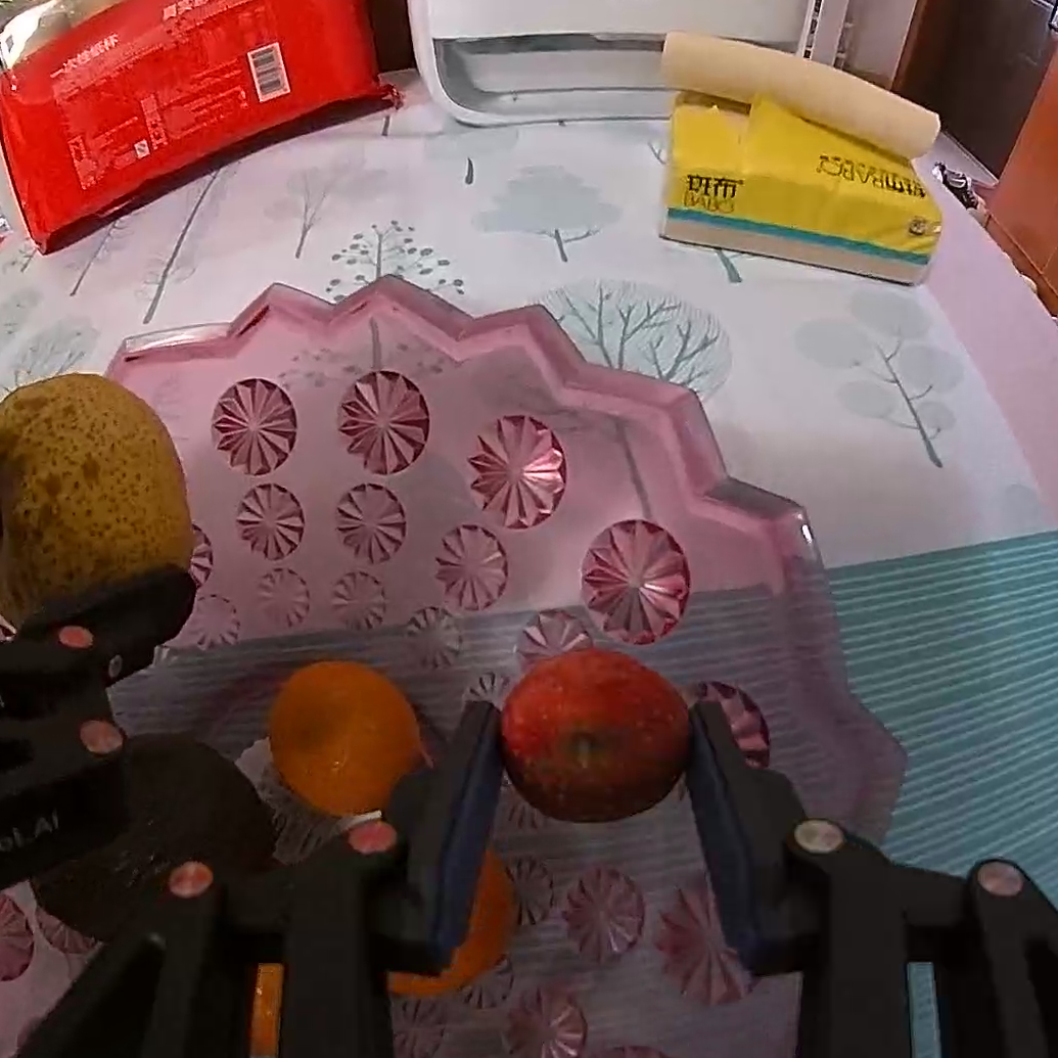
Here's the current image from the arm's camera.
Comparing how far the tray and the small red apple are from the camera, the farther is the tray.
